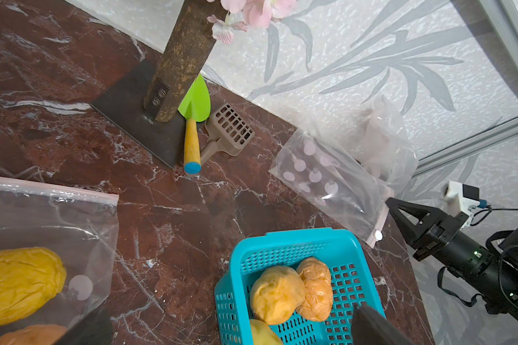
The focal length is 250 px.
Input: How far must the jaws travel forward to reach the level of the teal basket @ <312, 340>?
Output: That'd be 0.195 m.
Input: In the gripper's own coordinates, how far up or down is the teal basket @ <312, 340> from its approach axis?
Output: It's 0.325 m down.
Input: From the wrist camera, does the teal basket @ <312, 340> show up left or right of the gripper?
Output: The teal basket @ <312, 340>? right.
